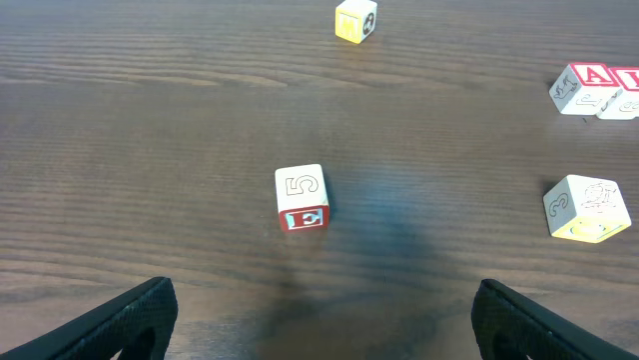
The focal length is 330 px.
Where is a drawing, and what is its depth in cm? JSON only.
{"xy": [569, 88], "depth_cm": 26.5}
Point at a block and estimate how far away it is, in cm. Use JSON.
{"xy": [586, 213], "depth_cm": 19.0}
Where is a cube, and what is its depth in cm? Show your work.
Pixel: (353, 18)
Edges: (335, 22), (375, 22)
Size in the image = 375 − 335 = 40 px
Physical size ≈ 4.1 cm
Depth = focal length × physical size / size in the image = 330 × 4.1 / 40 = 33.8 cm
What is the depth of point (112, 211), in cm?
22.2
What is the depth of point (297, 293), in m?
0.193
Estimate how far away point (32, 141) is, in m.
0.257
